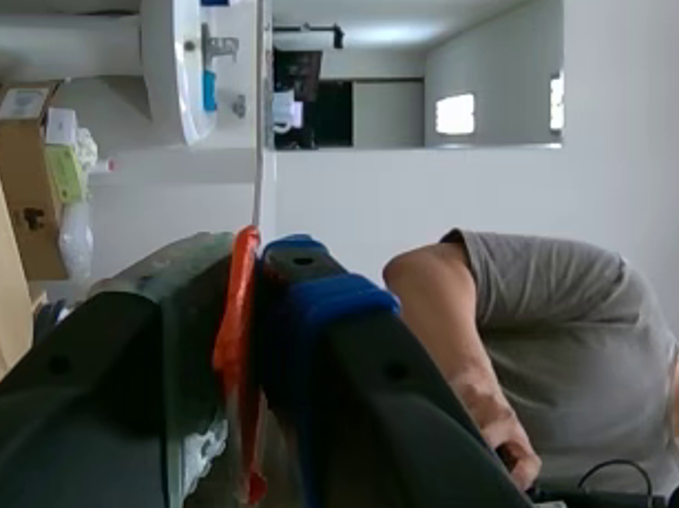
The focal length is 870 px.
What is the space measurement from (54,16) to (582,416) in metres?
1.730

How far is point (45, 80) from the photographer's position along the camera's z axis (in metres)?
2.174

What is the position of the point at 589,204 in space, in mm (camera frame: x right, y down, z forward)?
(723, -145, 2509)

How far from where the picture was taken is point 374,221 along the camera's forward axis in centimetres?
250.9

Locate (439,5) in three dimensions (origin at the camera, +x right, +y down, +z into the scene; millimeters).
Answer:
(305, -766, 2645)

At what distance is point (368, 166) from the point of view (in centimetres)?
248.9

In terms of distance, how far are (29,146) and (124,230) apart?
45.7cm

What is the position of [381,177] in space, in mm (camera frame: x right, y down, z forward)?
(120, -221, 2495)

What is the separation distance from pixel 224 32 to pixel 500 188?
0.901 metres

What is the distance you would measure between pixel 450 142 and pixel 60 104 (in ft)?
3.778

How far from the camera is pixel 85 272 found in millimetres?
2231

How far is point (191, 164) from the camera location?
7.423ft

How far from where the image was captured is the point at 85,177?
6.975 feet

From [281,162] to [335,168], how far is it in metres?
0.153

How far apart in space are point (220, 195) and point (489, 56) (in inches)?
37.20

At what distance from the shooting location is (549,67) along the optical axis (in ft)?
8.273

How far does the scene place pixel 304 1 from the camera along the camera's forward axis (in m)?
2.629

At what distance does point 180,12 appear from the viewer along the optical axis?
2.097m
